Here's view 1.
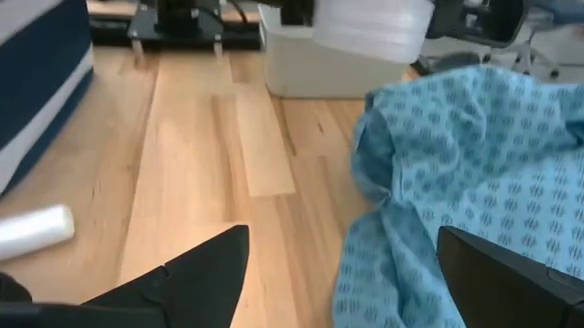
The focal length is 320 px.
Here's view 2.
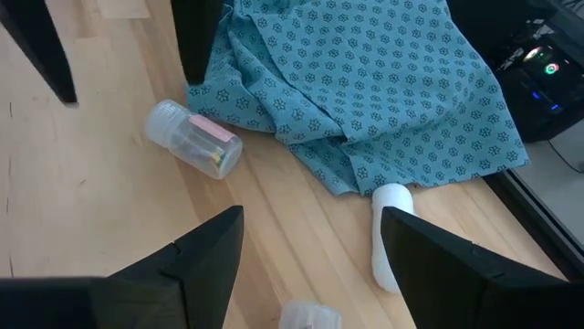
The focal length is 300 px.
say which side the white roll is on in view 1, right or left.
left

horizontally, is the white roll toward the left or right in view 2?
right

